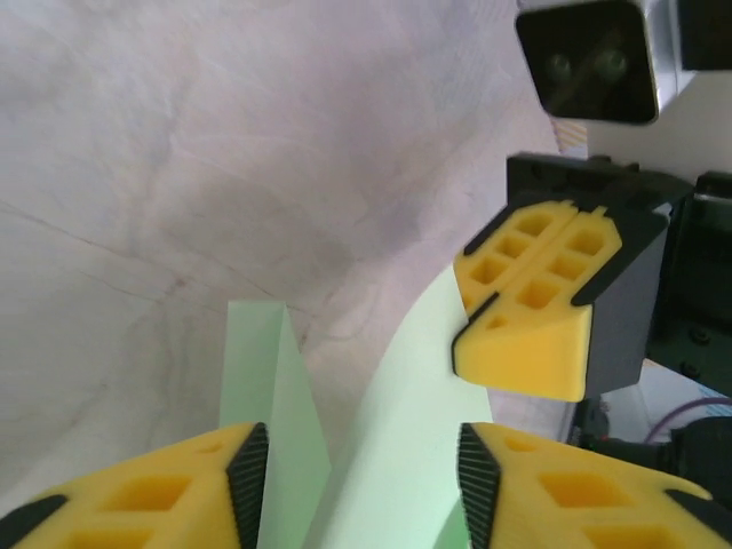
State how much farther from the camera the spot at pixel 383,232 is than the spot at pixel 53,64.

About 0.105 meters.

From this vantage point, how far off is the spot at pixel 323,200?

About 0.193 meters.

hey which is further back, the spot at pixel 647,434 or the spot at pixel 363,474

The spot at pixel 647,434.

Give an estimate of the distance between the spot at pixel 647,434 and the spot at pixel 383,232.

About 0.669 meters.

Where along the depth axis is the spot at pixel 495,474, counting from the camera?

About 0.073 meters.

For this image, determine the depth of the spot at pixel 225,259.

About 0.152 meters.

Estimate the distance that separates the spot at pixel 53,64 and the spot at pixel 323,200.

About 0.103 meters.

